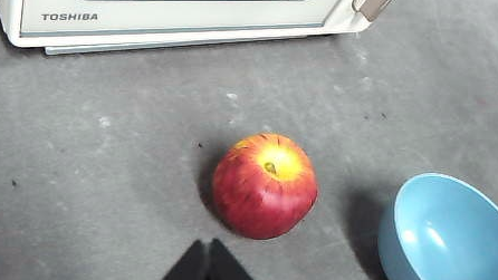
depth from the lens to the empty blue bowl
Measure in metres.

0.43 meters

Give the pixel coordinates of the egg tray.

No egg tray visible

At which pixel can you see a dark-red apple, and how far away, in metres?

(x=266, y=184), 0.34 meters

